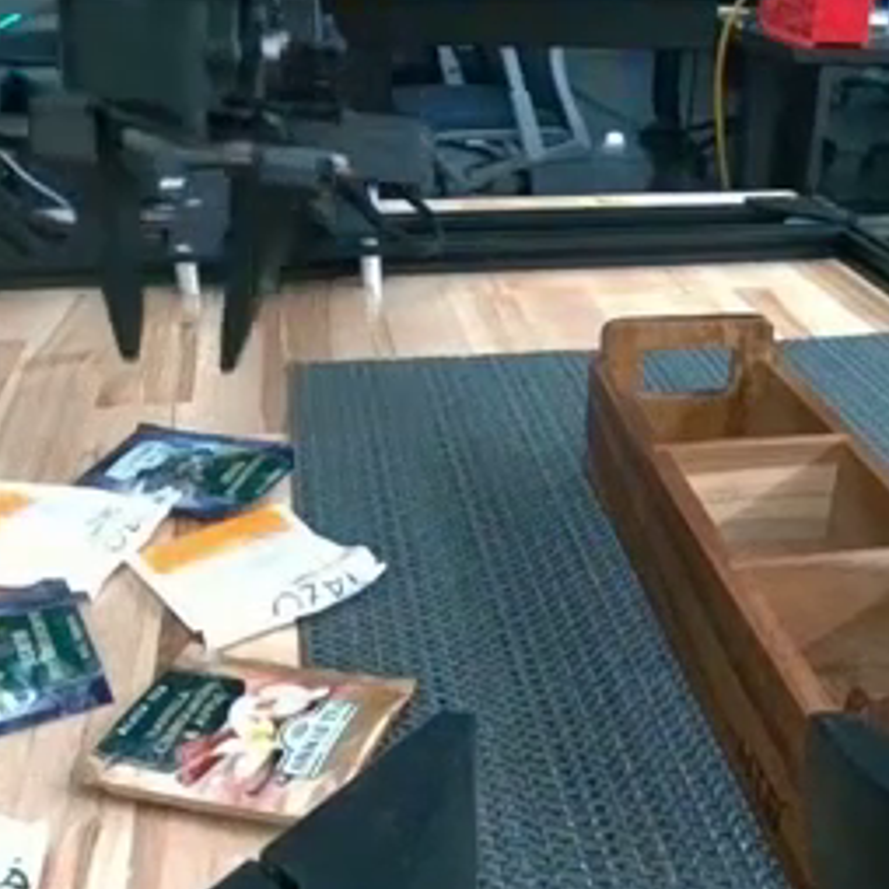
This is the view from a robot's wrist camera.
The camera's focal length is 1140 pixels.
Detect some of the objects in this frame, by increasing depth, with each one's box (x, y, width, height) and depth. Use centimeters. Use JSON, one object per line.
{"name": "brown food packet", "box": [84, 658, 332, 168], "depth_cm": 31.9}
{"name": "white orange packet", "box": [133, 504, 252, 147], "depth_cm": 39.8}
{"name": "dark blue packet", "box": [77, 424, 217, 94], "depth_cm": 46.2}

